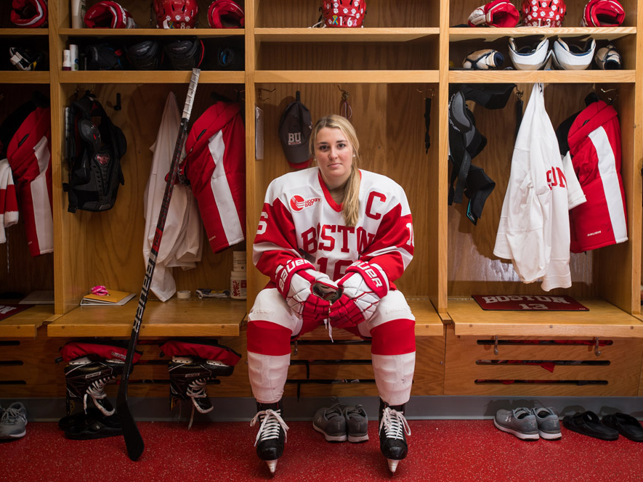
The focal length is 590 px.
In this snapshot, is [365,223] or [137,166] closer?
[365,223]

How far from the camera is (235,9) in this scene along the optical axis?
98.0 inches

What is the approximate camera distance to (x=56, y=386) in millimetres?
2496

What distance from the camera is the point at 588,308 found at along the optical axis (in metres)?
2.58

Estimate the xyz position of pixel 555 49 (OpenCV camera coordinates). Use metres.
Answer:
(0.98, -0.80, 2.45)

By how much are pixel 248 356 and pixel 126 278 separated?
44.0 inches

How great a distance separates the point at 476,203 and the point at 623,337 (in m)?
0.79

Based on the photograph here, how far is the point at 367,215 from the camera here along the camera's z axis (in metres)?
2.20

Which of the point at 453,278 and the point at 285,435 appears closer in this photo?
the point at 285,435

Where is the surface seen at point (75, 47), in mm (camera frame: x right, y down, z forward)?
(-1020, -804, 2458)

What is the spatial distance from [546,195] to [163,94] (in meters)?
1.80

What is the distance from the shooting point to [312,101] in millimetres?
2778

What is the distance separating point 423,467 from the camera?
6.62 feet

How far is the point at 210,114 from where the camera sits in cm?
255

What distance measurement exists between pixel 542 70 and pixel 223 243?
156 cm

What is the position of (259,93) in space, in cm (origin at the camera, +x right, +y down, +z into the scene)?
(-28, -66, 264)

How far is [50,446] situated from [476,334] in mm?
1682

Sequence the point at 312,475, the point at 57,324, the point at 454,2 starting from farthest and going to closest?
the point at 454,2, the point at 57,324, the point at 312,475

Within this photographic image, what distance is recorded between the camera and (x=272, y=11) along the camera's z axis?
2.76 meters

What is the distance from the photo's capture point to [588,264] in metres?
2.81

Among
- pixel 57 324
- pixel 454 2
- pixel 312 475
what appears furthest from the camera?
pixel 454 2

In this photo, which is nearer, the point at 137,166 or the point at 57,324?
the point at 57,324

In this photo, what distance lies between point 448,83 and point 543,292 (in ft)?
3.72
